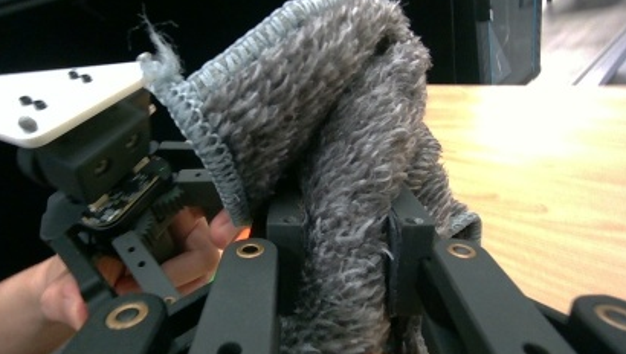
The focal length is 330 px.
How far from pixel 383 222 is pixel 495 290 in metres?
0.027

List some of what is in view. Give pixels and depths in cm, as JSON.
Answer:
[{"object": "cloth", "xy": [330, 148], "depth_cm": 8.3}]

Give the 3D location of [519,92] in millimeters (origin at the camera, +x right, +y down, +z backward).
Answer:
(291, -119, -467)

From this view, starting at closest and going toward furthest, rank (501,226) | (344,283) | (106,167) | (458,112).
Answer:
(344,283) → (106,167) → (501,226) → (458,112)

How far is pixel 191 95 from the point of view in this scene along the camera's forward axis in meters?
0.072

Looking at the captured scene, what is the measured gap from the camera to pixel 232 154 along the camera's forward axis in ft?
0.254

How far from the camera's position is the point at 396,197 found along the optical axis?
0.082 meters

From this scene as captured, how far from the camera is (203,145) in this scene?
0.074 m

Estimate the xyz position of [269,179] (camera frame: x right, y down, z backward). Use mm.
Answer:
(-11, 1, -85)

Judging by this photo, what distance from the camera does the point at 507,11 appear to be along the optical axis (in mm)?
1567

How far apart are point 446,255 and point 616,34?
8.973 ft

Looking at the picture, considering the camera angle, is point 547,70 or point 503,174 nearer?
point 503,174

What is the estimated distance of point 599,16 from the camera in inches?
91.33

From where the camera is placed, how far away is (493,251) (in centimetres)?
26.4

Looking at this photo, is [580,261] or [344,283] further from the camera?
[580,261]

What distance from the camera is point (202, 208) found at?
186mm

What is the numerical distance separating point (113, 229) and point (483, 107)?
47.3cm
